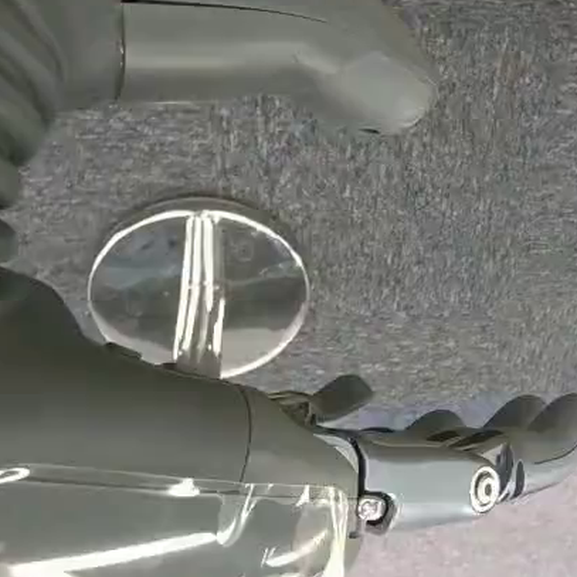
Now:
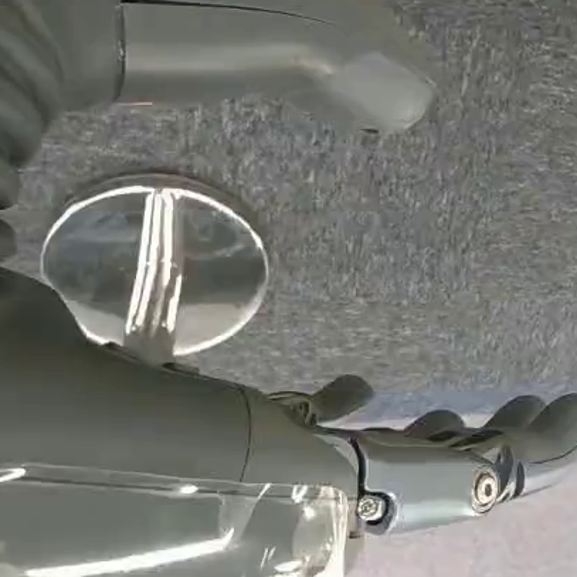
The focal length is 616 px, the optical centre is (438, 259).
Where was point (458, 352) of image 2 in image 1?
[503, 361]
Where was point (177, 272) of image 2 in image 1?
[220, 295]
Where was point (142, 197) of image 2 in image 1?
[182, 221]
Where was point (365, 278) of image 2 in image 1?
[405, 291]
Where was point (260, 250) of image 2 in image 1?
[300, 268]
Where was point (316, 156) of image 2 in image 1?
[352, 171]
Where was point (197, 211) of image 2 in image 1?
[237, 233]
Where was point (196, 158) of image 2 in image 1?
[233, 179]
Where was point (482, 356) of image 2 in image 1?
[527, 365]
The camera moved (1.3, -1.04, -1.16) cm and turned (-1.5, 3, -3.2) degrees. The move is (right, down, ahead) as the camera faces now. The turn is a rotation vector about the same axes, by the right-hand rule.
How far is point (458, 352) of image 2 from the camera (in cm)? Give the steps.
Same point in image 1: (503, 361)
Lens distortion: small
With the camera's turn undone = (503, 361) rotated by (1.5, -3, 3.2) degrees = (465, 347)
Shift in x = 465 - 458 = 7 px, too small to triangulate
Depth by eye ≈ 127.1 cm
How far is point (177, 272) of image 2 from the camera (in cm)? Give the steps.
Same point in image 1: (220, 295)
Lens distortion: small
With the camera's turn undone = (220, 295) rotated by (1.5, -3, 3.2) degrees = (182, 266)
Shift in y = 266 - 272 = -6 px, too small to triangulate
Depth by eye ≈ 94.2 cm
